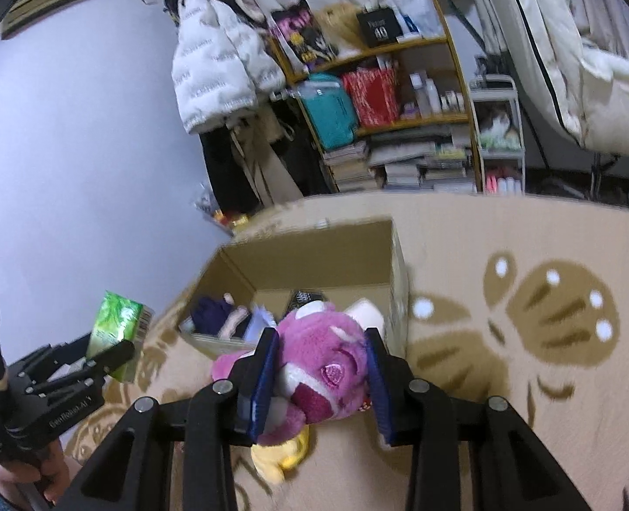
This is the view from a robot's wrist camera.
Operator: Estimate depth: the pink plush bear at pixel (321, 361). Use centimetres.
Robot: The camera is 9.7 centimetres from the pink plush bear at pixel (321, 361).
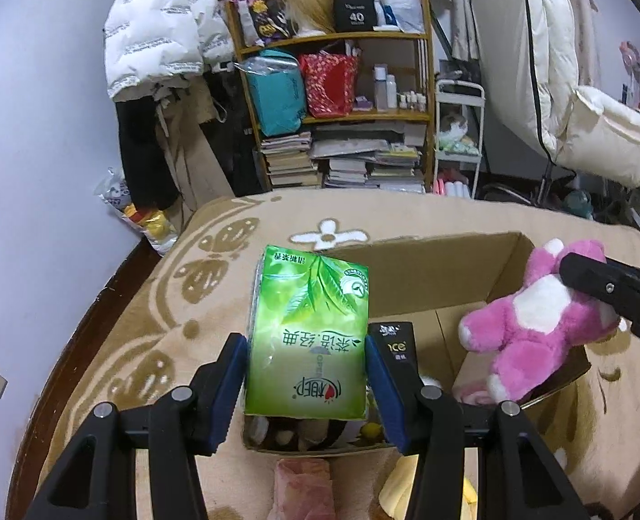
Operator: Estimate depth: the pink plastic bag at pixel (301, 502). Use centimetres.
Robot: The camera is 15.4 centimetres from the pink plastic bag at pixel (301, 502).
